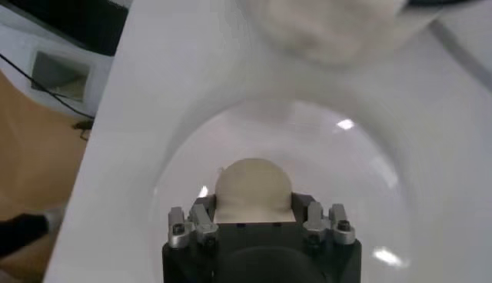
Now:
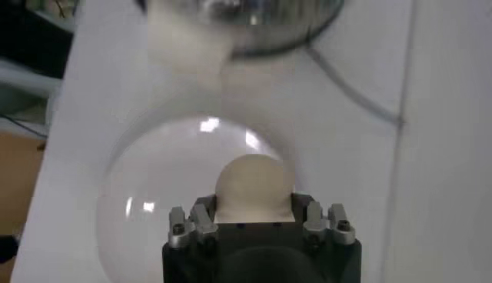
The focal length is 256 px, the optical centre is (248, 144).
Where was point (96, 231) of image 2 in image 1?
[150, 229]
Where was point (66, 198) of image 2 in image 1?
[115, 185]
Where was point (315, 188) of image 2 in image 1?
[419, 199]
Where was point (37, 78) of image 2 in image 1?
[79, 52]
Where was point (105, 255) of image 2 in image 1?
[158, 261]
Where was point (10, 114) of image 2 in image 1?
[50, 89]
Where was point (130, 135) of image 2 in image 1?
[196, 114]
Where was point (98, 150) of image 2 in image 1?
[157, 129]
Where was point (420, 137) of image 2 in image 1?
out of view
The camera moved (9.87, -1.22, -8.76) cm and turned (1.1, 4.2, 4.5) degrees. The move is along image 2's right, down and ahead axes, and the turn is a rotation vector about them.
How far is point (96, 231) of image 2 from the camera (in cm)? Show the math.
Match in image 1: (150, 229)
Lens distortion: small
Without the rotation = (150, 229) rotated by (-1.1, -4.2, -4.5) degrees = (135, 246)
Shift in x = 135 - 96 = 39 px
Pixels from centre = 135 - 248 = -113 px
Depth = (focal length * move right - pixels from centre * move ahead) / shift = (256 * 9.87 - (-113) * (-8.76)) / 39 = (2526.72 - 989.88) / 39 = 1536.84 / 39 = 39.4 cm
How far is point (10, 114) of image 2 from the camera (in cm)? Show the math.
Match in image 1: (50, 89)
Lens distortion: small
Without the rotation = (50, 89) rotated by (-1.1, -4.2, -4.5) degrees = (15, 108)
Shift in y = 108 - 114 = -6 px, too small to triangulate
Estimated depth ~ 93.3 cm
